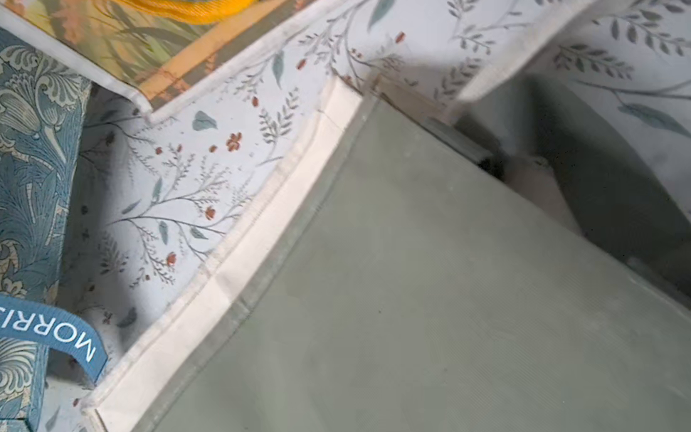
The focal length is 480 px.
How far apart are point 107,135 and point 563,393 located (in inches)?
18.56

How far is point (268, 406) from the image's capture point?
0.276 metres

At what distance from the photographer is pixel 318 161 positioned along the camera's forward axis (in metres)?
0.323

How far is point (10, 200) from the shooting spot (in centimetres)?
36.7

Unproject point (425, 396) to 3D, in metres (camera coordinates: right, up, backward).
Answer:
(0.037, -0.080, -0.233)

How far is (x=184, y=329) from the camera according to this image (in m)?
0.346

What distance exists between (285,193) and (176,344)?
0.131 metres

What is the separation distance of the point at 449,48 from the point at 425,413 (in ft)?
0.735

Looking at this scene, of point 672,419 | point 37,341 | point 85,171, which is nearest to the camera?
point 672,419

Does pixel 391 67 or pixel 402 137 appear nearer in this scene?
pixel 402 137

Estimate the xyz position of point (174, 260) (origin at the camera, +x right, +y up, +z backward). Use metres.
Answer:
(-0.150, -0.036, -0.406)

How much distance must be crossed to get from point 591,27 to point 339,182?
0.570ft

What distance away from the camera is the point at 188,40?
0.405 m

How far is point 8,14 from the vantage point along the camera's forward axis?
0.346 m

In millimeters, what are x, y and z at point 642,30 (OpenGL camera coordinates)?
(167, 98, -285)

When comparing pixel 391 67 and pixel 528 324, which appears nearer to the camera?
pixel 528 324

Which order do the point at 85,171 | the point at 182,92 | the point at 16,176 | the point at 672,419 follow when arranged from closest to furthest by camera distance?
the point at 672,419 → the point at 16,176 → the point at 182,92 → the point at 85,171

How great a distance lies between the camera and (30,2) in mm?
343

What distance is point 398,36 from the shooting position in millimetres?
356

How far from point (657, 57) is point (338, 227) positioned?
0.198 metres

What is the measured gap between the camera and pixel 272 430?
27.1 centimetres

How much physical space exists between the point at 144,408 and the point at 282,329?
13.7cm

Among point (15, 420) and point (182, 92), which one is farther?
point (182, 92)
